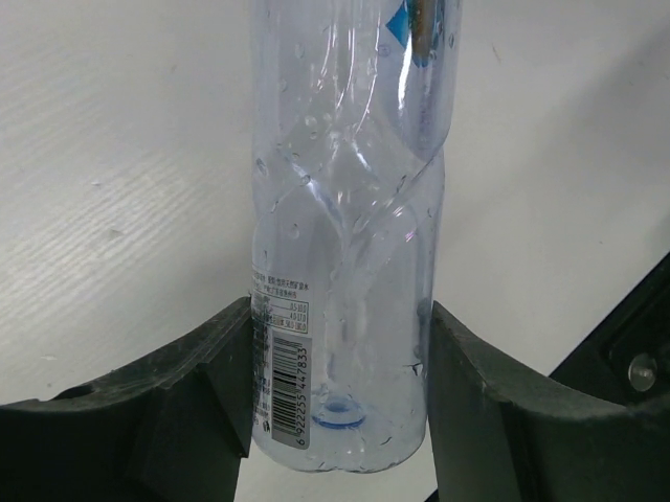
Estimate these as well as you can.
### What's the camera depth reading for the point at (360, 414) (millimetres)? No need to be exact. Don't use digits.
One hundred fifteen millimetres

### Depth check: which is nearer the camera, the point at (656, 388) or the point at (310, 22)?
The point at (310, 22)

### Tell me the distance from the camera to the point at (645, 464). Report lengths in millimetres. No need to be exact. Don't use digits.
Thirty-six millimetres

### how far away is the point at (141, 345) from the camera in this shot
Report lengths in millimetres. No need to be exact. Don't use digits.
Two hundred forty-five millimetres

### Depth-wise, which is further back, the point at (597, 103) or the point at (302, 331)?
The point at (597, 103)

